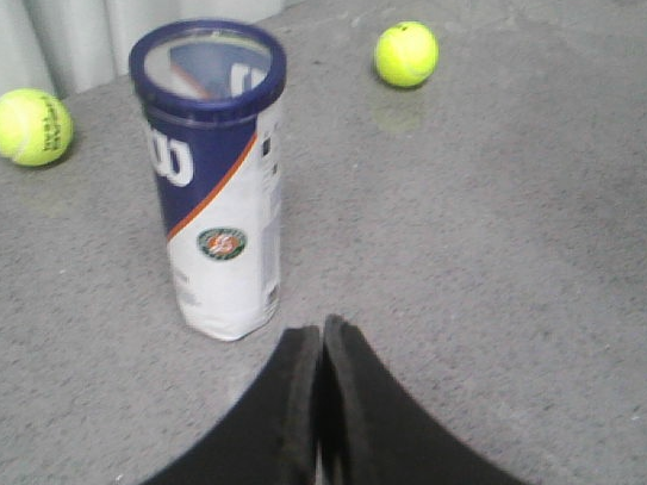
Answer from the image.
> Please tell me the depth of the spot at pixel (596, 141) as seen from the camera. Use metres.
0.606 m
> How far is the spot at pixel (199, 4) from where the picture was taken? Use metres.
0.665 m
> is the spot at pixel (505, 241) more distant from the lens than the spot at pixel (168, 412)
Yes
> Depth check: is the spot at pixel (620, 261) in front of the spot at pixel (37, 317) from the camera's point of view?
No
